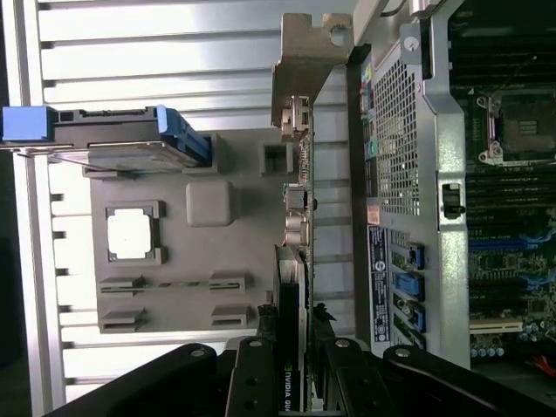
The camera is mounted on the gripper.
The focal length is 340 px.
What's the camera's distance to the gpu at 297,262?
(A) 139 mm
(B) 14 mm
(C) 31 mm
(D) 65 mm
A
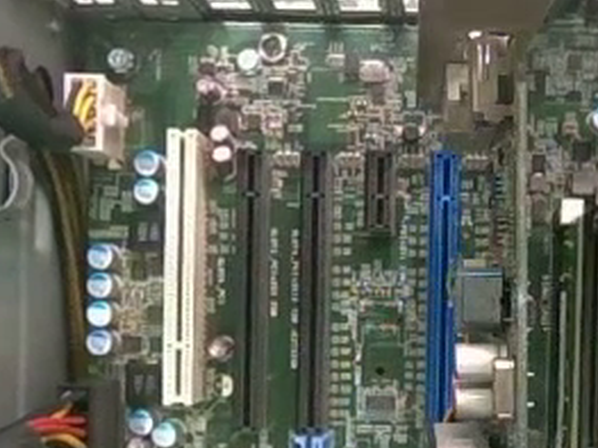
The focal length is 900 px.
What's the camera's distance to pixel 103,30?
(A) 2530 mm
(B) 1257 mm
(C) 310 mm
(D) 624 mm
C
